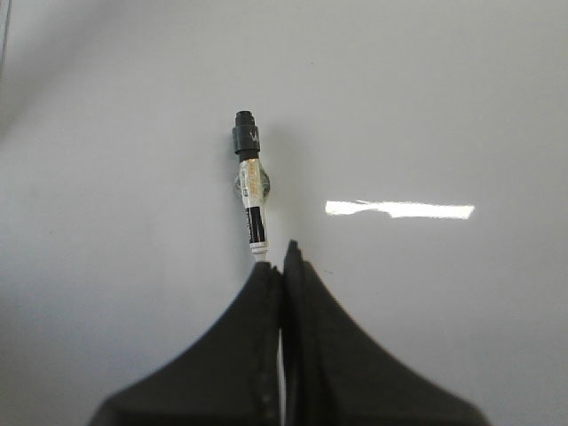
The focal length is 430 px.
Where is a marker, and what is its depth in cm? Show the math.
Location: (253, 184)
Edges: (236, 114), (267, 250)
Size in pixels = √((267 - 236)² + (250 - 114)²) = 139 px
Physical size ≈ 11.4 cm
Depth = focal length × physical size / size in pixels = 430 × 11.4 / 139 = 35.3 cm
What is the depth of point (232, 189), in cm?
37.6
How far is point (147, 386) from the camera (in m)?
0.059
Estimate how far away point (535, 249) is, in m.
0.361
